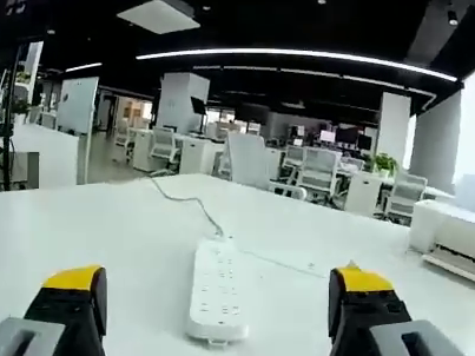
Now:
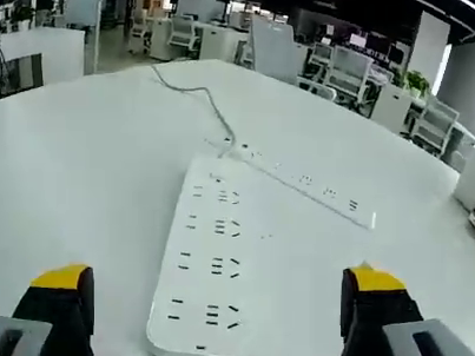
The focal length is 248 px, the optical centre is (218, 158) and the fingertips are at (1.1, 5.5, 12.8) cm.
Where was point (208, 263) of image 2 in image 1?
[218, 288]
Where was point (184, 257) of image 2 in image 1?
[204, 286]
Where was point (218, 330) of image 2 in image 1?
[229, 315]
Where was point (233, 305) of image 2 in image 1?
[237, 306]
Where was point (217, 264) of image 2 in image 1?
[224, 289]
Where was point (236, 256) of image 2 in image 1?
[234, 286]
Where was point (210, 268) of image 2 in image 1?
[220, 290]
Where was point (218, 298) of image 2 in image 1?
[228, 303]
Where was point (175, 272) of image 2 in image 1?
[200, 292]
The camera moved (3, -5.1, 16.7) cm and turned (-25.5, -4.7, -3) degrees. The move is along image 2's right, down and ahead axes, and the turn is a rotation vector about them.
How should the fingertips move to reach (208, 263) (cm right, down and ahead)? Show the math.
Same point in image 1: (218, 288)
Lens distortion: too large to triangulate
Depth by eye ~ 18.0 cm
Right of the camera ~ -0.8 cm
Down from the camera ~ 8.2 cm
From the fingertips = (right, down, depth) - fingertips = (-0.8, 8.2, 18.0) - (1.1, 5.5, 12.8) = (-1.9, 2.7, 5.2) cm
Between the fingers? no
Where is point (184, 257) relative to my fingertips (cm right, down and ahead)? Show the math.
Same point in image 1: (204, 286)
Lens distortion: too large to triangulate
Depth by eye ~ 18.1 cm
Right of the camera ~ -2.6 cm
Down from the camera ~ 7.7 cm
From the fingertips = (right, down, depth) - fingertips = (-2.6, 7.7, 18.1) - (1.1, 5.5, 12.8) = (-3.7, 2.2, 5.3) cm
Between the fingers? no
